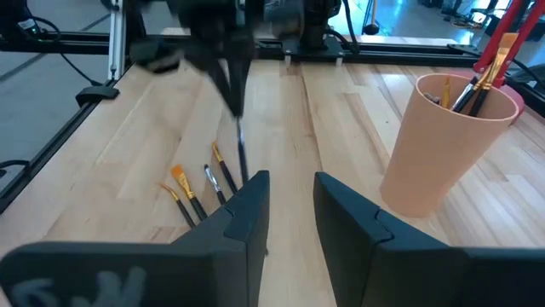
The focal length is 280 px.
Could you estimate how far the surface at (283, 278) is from the camera? Use a full sentence.
Answer: The estimated depth of the surface at (283, 278) from the camera is 9.3 in.
Could you estimate how far the surface at (45, 164) is from the camera? Use a full sentence.
Answer: The estimated depth of the surface at (45, 164) from the camera is 13.0 in.
Could you estimate how far the surface at (465, 192) is from the camera? Use a full sentence.
Answer: The estimated depth of the surface at (465, 192) from the camera is 12.6 in.
Could you estimate how far the surface at (184, 211) is from the camera? Use a full sentence.
Answer: The estimated depth of the surface at (184, 211) from the camera is 11.1 in.
Could you estimate how far the surface at (442, 35) is from the camera? Use a full sentence.
Answer: The estimated depth of the surface at (442, 35) from the camera is 126.8 in.
Could you estimate how far the surface at (436, 172) is from the camera? Use a full sentence.
Answer: The estimated depth of the surface at (436, 172) from the camera is 9.6 in.
Range to the surface at (173, 101)? Use a full sentence.
Answer: In this image, the depth of the surface at (173, 101) is roughly 17.5 in.
